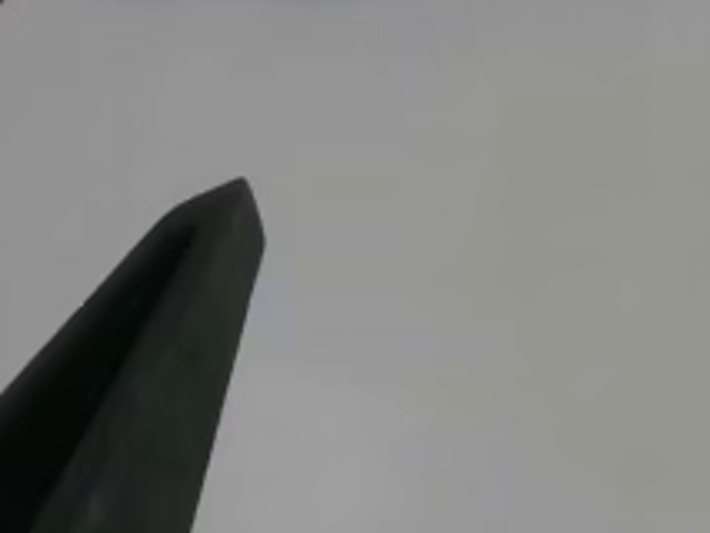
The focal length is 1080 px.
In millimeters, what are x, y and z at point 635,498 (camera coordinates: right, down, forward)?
(69, 57, 257)

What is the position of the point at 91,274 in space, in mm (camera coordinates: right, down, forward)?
(-76, 3, 349)

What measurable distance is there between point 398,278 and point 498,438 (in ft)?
0.222

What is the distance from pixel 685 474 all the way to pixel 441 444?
0.063 m

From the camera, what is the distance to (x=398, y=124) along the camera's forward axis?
15.01 inches

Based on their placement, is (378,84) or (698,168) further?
(378,84)

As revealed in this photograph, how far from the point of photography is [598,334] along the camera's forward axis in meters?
0.298

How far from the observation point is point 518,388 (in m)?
0.288

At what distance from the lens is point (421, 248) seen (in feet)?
1.098

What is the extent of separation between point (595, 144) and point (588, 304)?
0.249ft

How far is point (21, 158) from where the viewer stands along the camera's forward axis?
15.63 inches

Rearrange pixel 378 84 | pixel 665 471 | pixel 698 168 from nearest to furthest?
1. pixel 665 471
2. pixel 698 168
3. pixel 378 84

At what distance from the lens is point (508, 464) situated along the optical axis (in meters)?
0.271

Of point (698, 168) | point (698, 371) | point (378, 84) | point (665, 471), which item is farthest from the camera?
point (378, 84)

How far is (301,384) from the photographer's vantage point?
30.2 centimetres

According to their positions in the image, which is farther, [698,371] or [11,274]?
[11,274]

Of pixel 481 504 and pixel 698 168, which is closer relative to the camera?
pixel 481 504

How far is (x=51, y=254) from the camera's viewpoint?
35.7 cm

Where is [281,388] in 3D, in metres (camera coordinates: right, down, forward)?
(-0.018, 0.033, 0.303)

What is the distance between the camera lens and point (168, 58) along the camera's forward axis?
431 millimetres

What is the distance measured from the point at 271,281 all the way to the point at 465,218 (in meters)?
0.062

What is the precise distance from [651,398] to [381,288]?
0.088 meters

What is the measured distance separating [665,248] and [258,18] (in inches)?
7.99
